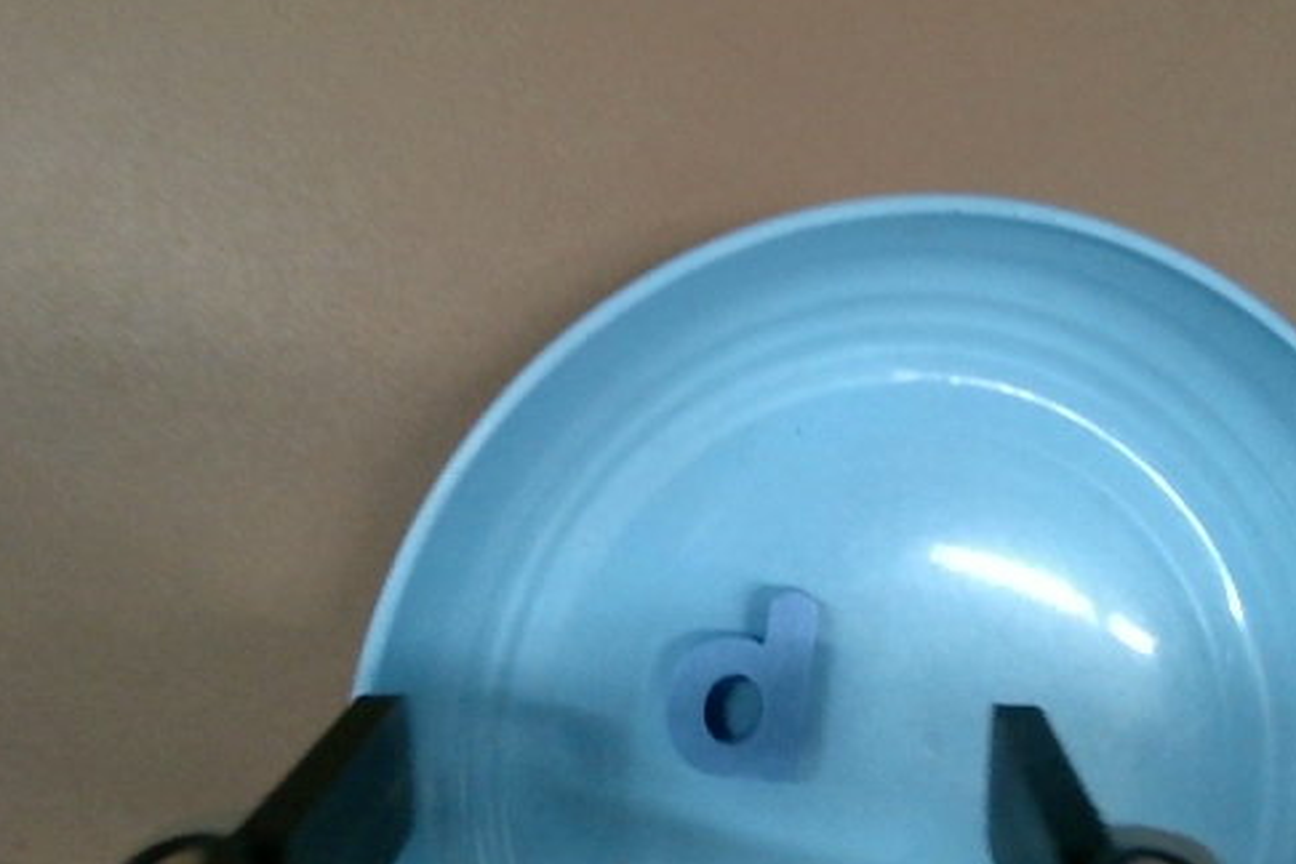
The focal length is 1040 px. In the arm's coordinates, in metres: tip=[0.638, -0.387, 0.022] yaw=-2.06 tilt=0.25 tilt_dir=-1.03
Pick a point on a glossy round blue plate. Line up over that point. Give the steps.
Glossy round blue plate: pixel (1292, 513)
Going straight down, the gripper lands at: (695, 735)
Error right in the picture ≈ 0.113 m
Error up in the picture ≈ 0.035 m
Picture right, in the arm's axes = (cos(yaw), sin(yaw)) = (cos(-2.06), sin(-2.06)) = (-0.470, -0.883)
Picture up, in the arm's axes = (-sin(yaw), cos(yaw)) = (0.883, -0.470)
Move = error right * picture right + error up * picture up = 0.113 * (-0.470, -0.883) + 0.035 * (0.883, -0.470) = (-0.022, -0.116) m
Target = tip + move = (0.638, -0.387) + (-0.022, -0.116) = (0.616, -0.503) m
Distance to move = sqrt((-0.022)^2 + (-0.116)^2) = 0.118 m
Lined up before moving (within 0.02 m)? 0.118 >= 0.02, so no
